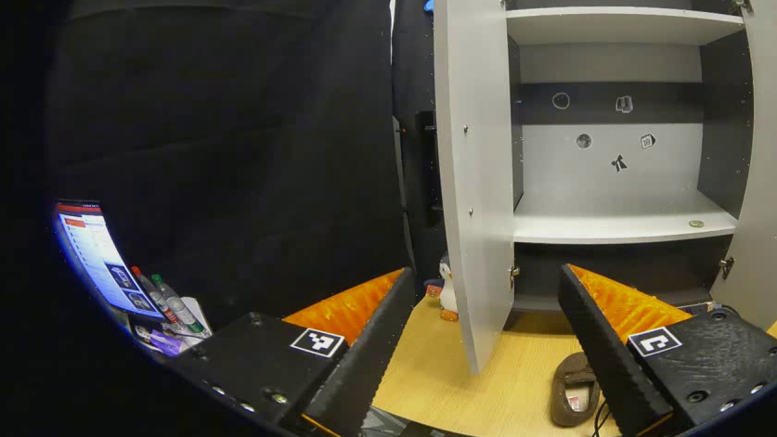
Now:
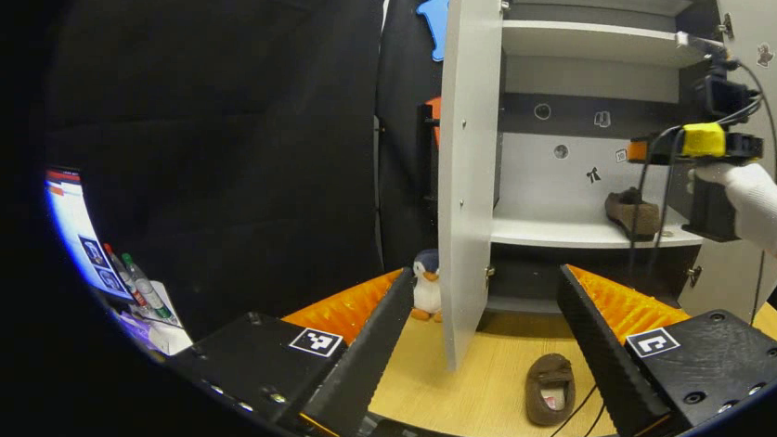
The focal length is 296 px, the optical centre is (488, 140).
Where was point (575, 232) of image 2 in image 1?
[601, 226]
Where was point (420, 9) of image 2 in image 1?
[428, 6]
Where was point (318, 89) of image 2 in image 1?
[332, 96]
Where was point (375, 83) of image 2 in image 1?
[391, 84]
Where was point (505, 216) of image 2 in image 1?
[529, 213]
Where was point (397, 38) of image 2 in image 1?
[408, 37]
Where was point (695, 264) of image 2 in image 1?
[727, 255]
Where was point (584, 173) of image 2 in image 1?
[609, 161]
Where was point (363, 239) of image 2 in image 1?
[393, 243]
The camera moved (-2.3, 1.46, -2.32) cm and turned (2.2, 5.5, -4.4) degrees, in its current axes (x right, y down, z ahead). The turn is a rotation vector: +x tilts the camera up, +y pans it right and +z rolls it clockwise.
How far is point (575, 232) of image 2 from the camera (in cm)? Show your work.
Same point in image 1: (601, 226)
Lens distortion: too large to triangulate
Depth ~ 56.1 cm
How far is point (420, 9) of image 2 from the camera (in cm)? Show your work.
Same point in image 1: (428, 6)
Lens distortion: too large to triangulate
Depth ~ 111.3 cm
